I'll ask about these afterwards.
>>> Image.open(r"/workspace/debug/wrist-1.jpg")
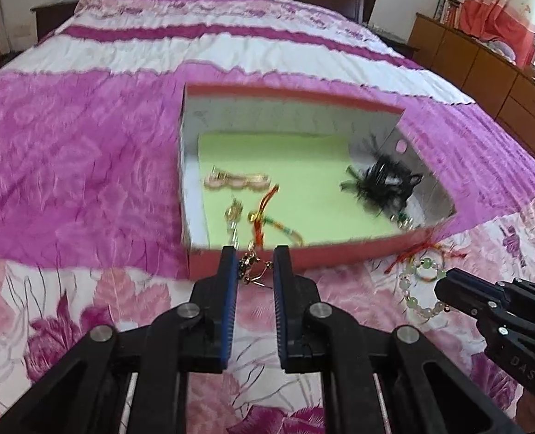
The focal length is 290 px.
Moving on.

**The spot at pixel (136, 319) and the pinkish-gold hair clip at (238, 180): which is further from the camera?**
The pinkish-gold hair clip at (238, 180).

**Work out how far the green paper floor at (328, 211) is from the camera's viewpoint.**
About 28.9 cm.

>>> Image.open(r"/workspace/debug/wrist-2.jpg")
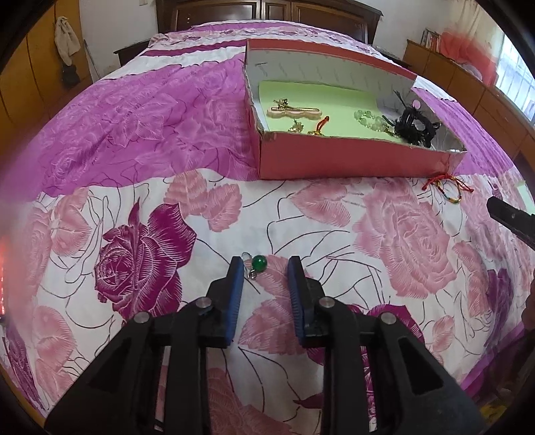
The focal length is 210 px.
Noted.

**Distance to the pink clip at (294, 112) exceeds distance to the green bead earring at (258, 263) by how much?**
About 9.6 cm.

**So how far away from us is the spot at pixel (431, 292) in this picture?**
About 11.3 cm.

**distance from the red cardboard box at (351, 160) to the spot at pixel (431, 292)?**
About 12.8 cm.

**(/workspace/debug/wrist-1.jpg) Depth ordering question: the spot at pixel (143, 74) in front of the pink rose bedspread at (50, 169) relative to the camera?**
No.

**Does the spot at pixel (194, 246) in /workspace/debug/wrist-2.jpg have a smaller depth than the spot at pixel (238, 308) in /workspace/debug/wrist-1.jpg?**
Yes.

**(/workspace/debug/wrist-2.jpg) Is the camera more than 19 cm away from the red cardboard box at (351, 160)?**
No.

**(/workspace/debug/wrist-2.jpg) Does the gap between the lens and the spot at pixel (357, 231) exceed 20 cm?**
No.

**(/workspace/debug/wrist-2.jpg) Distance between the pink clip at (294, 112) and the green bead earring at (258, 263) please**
About 18.1 cm.

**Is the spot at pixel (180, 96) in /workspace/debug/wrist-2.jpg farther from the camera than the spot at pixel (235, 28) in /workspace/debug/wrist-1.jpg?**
No.

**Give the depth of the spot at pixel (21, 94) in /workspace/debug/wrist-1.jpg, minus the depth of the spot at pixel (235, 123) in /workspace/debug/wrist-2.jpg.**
10.9 cm.

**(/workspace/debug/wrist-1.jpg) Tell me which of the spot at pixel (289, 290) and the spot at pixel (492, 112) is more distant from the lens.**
The spot at pixel (492, 112).

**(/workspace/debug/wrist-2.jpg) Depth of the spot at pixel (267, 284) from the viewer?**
About 11.8 cm.

